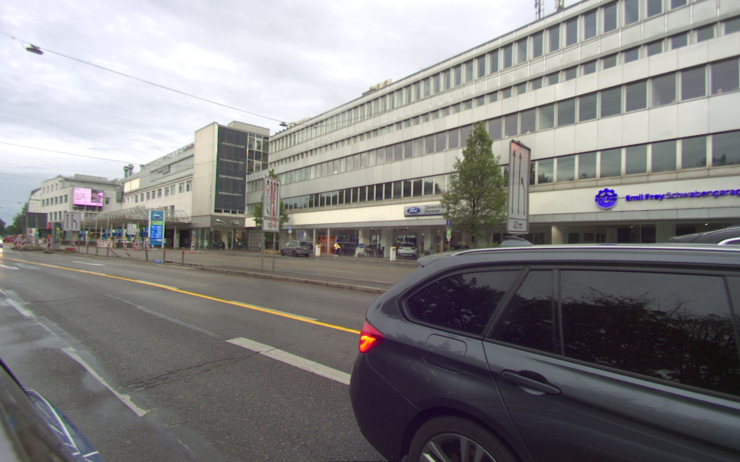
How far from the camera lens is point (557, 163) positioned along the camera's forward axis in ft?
80.9

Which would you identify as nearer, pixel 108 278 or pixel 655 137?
pixel 108 278

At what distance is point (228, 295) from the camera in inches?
382

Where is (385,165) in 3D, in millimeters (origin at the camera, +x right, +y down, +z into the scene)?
(2065, -5976, 36682)

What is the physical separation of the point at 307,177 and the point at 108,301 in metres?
44.2

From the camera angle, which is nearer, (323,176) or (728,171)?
(728,171)

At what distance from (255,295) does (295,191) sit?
4077 cm

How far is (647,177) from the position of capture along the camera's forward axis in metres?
20.7

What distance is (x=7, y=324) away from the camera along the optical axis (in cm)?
644

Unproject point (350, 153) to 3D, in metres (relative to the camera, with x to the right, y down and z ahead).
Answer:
(-1.41, -7.86, 41.02)

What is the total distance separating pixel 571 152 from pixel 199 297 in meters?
23.0

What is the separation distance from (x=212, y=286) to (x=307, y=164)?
122 feet

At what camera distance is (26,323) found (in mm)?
6515

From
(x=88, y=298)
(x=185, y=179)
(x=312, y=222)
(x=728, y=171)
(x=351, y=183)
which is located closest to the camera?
(x=88, y=298)

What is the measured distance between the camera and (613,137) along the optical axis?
21968 millimetres

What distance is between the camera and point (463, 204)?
97.2 ft

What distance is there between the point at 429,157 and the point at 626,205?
49.5 ft

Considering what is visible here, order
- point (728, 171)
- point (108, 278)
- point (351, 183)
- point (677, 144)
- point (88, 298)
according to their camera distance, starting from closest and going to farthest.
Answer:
point (88, 298) < point (108, 278) < point (728, 171) < point (677, 144) < point (351, 183)

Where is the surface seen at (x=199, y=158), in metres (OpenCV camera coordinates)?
(-26.64, -11.22, 62.25)

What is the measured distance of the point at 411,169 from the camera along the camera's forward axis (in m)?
34.1

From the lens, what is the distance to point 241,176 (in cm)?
6151

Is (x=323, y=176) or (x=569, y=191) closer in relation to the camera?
(x=569, y=191)

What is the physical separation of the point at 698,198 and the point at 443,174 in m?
16.1
